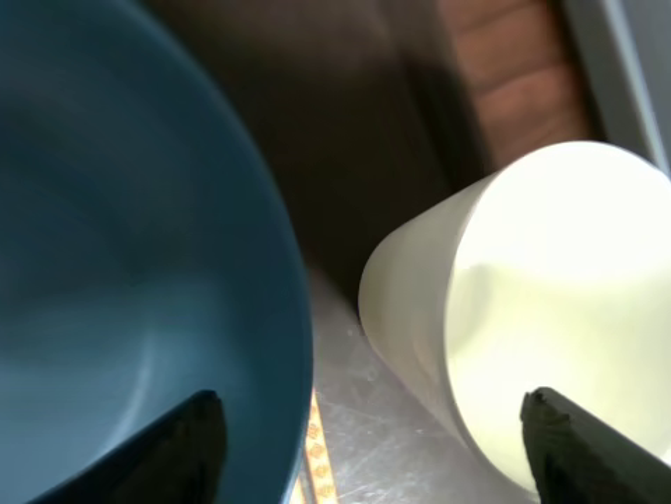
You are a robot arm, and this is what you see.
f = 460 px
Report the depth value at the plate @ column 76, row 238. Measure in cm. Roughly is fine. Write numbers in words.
Fourteen centimetres.
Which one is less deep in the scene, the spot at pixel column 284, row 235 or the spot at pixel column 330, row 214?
The spot at pixel column 284, row 235.
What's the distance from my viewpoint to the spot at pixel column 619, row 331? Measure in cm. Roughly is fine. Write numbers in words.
Eleven centimetres.
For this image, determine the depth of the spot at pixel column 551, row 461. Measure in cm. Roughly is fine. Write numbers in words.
Seven centimetres.
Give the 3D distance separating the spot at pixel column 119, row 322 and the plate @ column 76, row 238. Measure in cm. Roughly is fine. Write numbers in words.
Three centimetres.
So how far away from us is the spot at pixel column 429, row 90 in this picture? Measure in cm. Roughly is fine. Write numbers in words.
Seventeen centimetres.
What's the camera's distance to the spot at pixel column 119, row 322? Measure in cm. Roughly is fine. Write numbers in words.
Fourteen centimetres.
